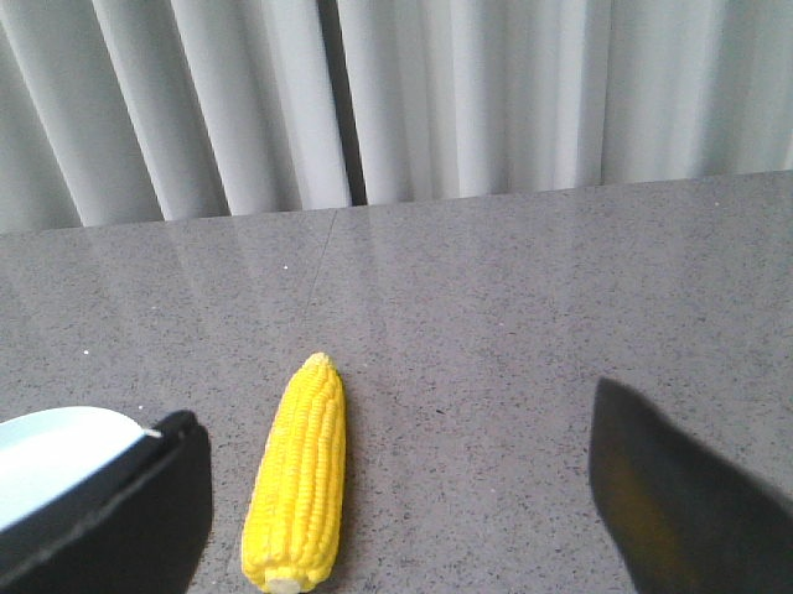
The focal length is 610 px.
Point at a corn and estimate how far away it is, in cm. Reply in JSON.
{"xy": [293, 522], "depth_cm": 31.9}
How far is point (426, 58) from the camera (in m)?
0.678
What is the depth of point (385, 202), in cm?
76.3
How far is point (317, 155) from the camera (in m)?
0.727
